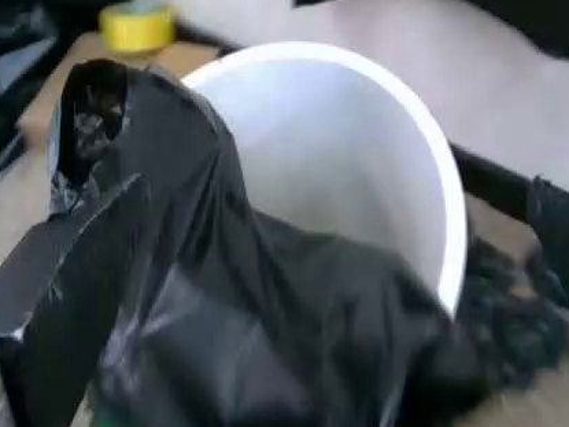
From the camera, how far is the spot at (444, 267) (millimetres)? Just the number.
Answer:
251
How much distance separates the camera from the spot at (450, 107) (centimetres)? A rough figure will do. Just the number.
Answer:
54
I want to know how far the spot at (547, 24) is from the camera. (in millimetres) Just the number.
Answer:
365
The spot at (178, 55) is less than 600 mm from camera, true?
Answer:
Nope.
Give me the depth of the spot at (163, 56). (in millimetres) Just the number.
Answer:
756
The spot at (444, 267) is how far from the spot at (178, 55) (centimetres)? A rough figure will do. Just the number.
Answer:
60
